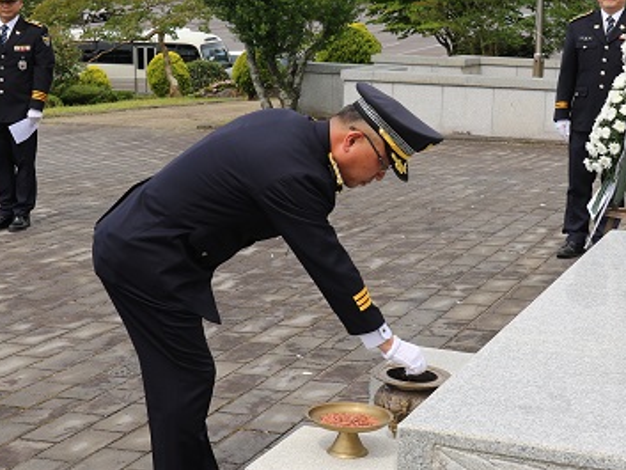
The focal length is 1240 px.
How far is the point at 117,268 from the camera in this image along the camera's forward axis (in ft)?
13.3

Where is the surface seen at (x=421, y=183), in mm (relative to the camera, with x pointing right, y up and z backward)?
(1070, 509, -12237)

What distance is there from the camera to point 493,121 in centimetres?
1611

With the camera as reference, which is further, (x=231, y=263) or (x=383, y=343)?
(x=231, y=263)

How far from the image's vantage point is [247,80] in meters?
23.1

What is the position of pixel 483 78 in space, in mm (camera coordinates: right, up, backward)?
(2225, 2039, -16110)

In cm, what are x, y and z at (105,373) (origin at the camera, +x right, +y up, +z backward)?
(-99, -66, -599)

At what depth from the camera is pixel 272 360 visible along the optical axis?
6.14 meters

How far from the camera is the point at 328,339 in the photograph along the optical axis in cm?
650

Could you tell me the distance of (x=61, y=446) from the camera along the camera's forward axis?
5019mm

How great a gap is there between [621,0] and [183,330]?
554 centimetres

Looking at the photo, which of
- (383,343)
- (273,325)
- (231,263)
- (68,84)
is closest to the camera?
(383,343)

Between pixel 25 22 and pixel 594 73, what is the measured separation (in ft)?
15.1

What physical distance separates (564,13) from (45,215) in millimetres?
13974

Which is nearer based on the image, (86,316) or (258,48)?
(86,316)

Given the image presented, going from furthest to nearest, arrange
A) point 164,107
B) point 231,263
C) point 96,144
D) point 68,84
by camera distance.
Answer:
point 68,84 → point 164,107 → point 96,144 → point 231,263

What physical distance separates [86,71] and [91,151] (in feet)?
47.6

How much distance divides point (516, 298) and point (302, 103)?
12.5 meters

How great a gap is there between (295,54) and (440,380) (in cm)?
1460

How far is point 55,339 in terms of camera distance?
21.6ft

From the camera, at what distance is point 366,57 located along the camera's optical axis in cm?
2228

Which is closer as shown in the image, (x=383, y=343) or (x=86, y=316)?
(x=383, y=343)

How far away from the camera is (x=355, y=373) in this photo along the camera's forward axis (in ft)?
19.3
